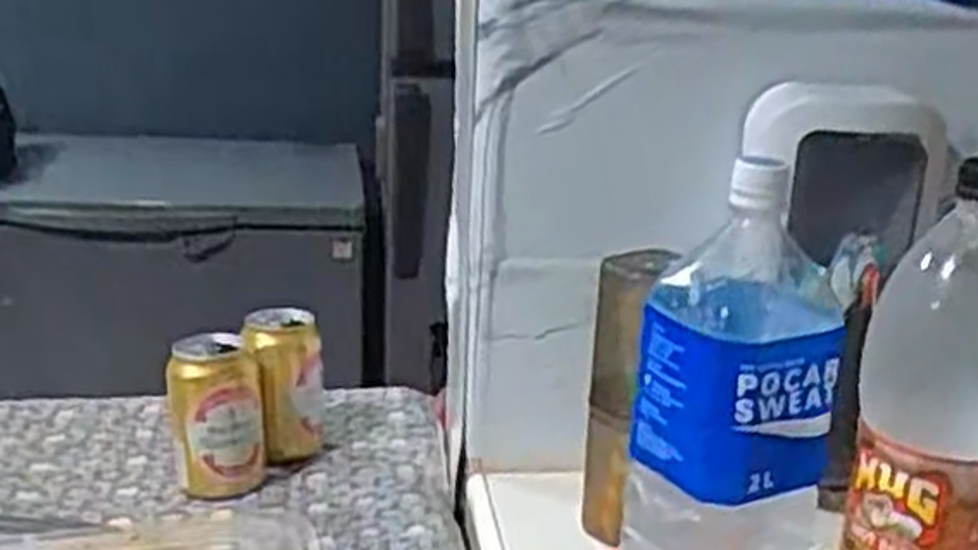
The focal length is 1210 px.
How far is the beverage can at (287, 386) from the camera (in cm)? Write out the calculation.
Edge pixels: (274, 307), (307, 460)
True size ≈ 12.6 cm
Size in pixels = √((307 − 274)² + (460 − 307)²) = 157 px
Distance from the camera = focal length × true size ÷ size in pixels = 1210 × 12.6 ÷ 157 = 97.1 cm
